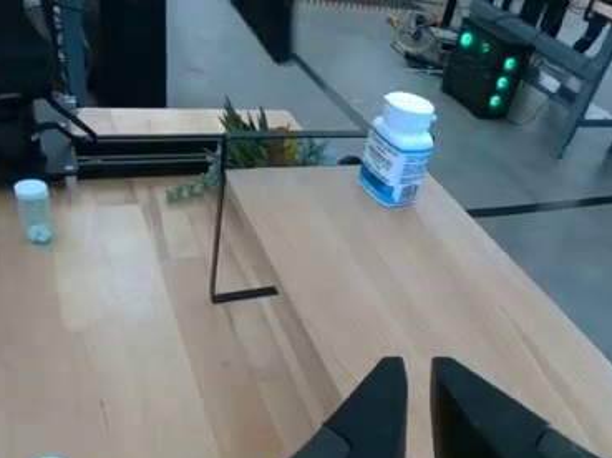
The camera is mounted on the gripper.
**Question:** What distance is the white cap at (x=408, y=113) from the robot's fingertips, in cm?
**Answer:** 34.6

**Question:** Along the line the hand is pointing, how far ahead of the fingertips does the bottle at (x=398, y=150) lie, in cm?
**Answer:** 34.4

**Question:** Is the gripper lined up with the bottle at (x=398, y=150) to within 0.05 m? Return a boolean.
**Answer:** True

